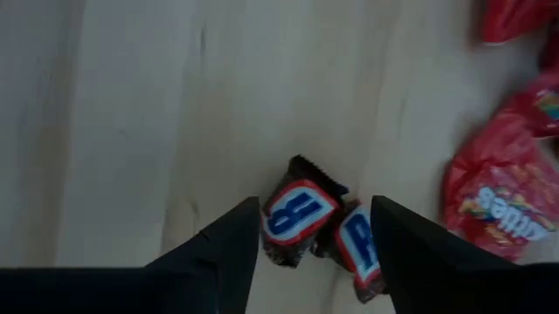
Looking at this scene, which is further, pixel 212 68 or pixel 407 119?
pixel 407 119

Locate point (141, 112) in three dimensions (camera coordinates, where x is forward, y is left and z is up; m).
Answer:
(0.119, 0.060, 0.019)

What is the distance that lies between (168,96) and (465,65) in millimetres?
149

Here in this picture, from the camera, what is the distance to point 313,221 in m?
0.12

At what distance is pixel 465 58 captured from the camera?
147mm

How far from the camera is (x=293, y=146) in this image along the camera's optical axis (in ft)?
0.44

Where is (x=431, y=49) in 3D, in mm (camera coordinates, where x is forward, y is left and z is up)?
(142, -76, 55)

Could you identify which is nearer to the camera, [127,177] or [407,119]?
[127,177]

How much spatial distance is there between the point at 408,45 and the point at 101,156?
15.0 centimetres

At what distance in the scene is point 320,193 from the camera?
0.12 m

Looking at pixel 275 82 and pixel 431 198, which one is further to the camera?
pixel 431 198

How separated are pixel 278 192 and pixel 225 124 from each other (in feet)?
0.13

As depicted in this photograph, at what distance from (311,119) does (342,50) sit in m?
0.04

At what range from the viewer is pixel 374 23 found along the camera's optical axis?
0.440 feet

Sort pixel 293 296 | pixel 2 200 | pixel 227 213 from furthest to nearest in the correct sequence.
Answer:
pixel 293 296, pixel 2 200, pixel 227 213

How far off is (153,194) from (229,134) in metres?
0.04

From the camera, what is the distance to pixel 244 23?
0.12m

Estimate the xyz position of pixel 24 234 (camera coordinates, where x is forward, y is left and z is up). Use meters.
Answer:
(0.117, 0.107, -0.032)

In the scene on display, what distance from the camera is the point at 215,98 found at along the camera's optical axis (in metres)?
0.12

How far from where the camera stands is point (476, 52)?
14.8cm

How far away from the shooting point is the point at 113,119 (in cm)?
11.8

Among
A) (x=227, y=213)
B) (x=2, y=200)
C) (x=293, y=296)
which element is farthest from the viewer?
(x=293, y=296)

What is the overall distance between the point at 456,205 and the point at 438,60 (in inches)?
3.01
